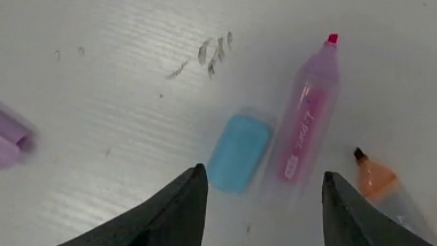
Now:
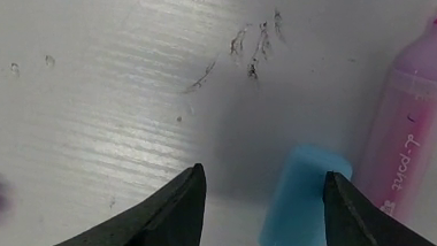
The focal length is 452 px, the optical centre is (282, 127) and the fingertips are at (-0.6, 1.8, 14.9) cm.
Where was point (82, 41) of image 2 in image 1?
[104, 41]
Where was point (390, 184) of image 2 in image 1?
[294, 144]
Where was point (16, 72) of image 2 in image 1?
[58, 57]
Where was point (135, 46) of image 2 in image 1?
[138, 46]
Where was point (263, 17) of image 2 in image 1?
[221, 34]
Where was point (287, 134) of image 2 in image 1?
[230, 109]
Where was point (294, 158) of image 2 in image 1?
[234, 123]
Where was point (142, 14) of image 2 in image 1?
[144, 26]
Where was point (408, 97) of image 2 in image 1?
[308, 89]
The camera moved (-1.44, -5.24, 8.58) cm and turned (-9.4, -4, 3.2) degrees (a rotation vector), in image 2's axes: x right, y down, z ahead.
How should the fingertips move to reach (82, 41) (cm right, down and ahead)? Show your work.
In image 1: (104, 41)
Lens distortion: small
Corrected for the turn = (104, 41) rotated by (9.4, 4, -3.2) degrees = (126, -26)
Parallax in y = -26 - 41 = -67 px
Pixels from centre = -26 - 127 = -153 px
Depth = (focal length · move down - pixels from centre · move ahead) / parallax = (452 · (-5.24) - (-153) · 8.58) / (-67) = (-2368.48 - (-1312.74)) / (-67) = -1055.74 / (-67) = 15.8 cm
Right of the camera = (x - centre x) · depth / focal length = (82 - 282) · 15.8 / 452 = -7.0 cm
Down from the camera = (y - centre y) · depth / focal length = (41 - 127) · 15.8 / 452 = -3.0 cm
From the fingertips = (right, down, depth) - fingertips = (-7.0, -3.0, 15.8) - (-0.6, 1.8, 14.9) = (-6.4, -4.8, 0.9) cm
Is that point where the fingertips would close? no
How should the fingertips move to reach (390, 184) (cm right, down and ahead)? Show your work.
In image 1: (294, 144)
Lens distortion: small
Corrected for the turn = (294, 144) rotated by (9.4, 4, -3.2) degrees = (325, 68)
Parallax in y = 68 - 184 = -116 px
Pixels from centre = 68 - 127 = -59 px
Depth = (focal length · move down - pixels from centre · move ahead) / parallax = (452 · (-5.24) - (-59) · 8.58) / (-116) = (-2368.48 - (-506.22)) / (-116) = -1862.26 / (-116) = 16.1 cm
Right of the camera = (x - centre x) · depth / focal length = (390 - 282) · 16.1 / 452 = 3.8 cm
Down from the camera = (y - centre y) · depth / focal length = (184 - 127) · 16.1 / 452 = 2.0 cm
From the fingertips = (right, down, depth) - fingertips = (3.8, 2.0, 16.1) - (-0.6, 1.8, 14.9) = (4.4, 0.2, 1.2) cm
Is that point where the fingertips would close? maybe
